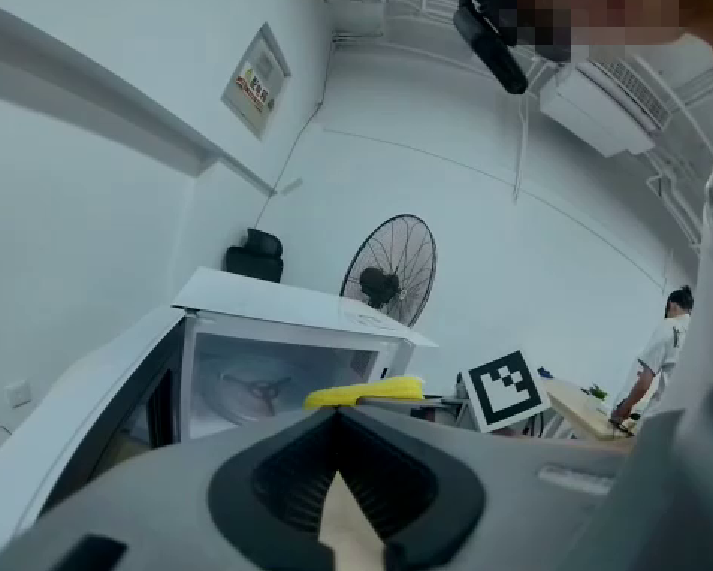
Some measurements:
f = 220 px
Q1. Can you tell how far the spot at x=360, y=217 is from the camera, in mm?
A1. Depth: 1655mm.

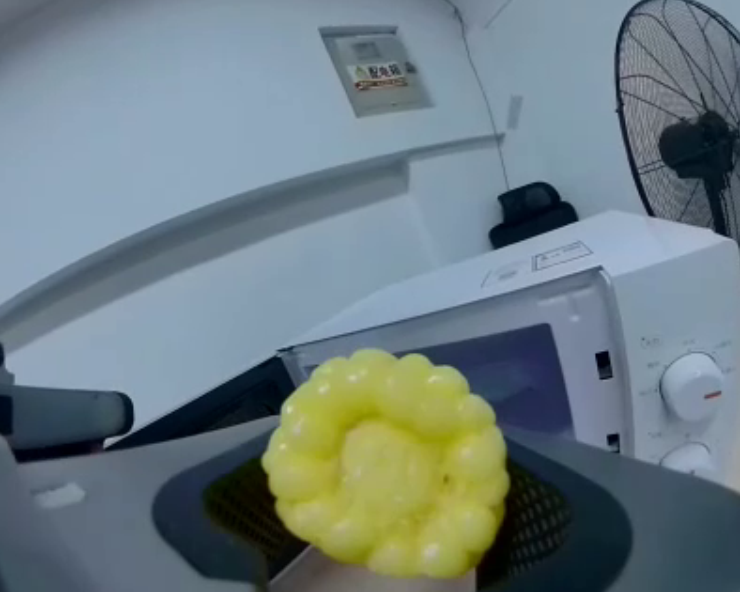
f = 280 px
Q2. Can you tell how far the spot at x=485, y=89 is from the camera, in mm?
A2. Depth: 1293mm.

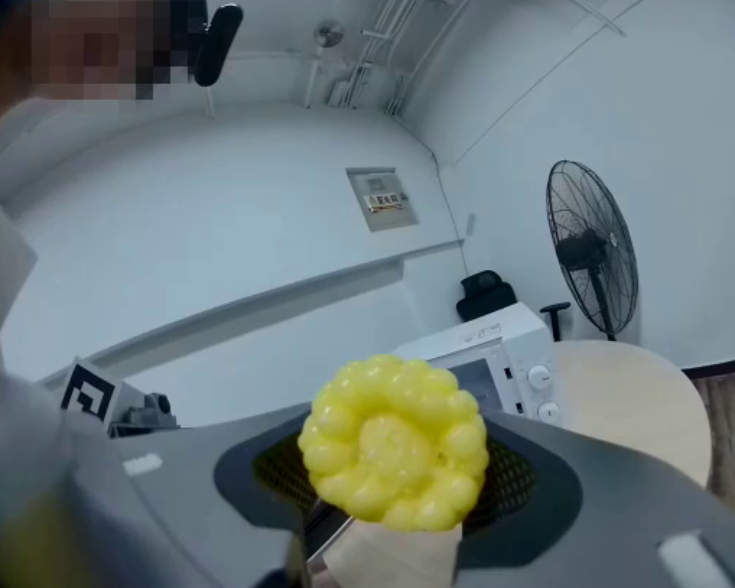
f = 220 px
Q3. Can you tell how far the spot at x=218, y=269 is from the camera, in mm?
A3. Depth: 1080mm.

